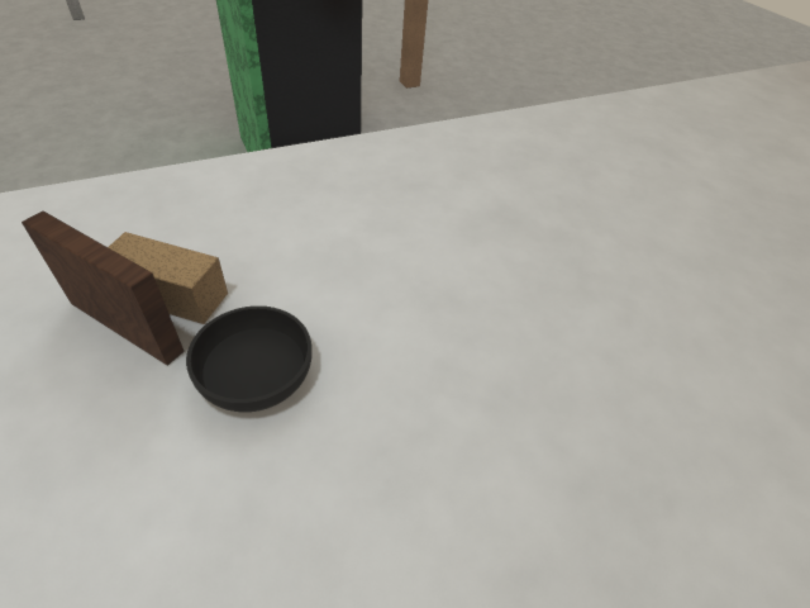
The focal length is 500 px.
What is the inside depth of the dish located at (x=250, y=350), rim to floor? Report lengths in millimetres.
19 mm
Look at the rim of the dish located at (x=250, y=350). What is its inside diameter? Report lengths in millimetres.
82 mm
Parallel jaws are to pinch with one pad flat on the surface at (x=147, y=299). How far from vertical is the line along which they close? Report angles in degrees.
90 degrees
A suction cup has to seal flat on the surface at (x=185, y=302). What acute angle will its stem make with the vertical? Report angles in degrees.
90 degrees
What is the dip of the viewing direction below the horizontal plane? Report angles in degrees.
47 degrees
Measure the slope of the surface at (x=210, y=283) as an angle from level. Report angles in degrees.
90 degrees
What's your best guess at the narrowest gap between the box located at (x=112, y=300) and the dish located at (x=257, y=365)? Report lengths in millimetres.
13 mm
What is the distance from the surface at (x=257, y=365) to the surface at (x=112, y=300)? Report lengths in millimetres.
109 mm
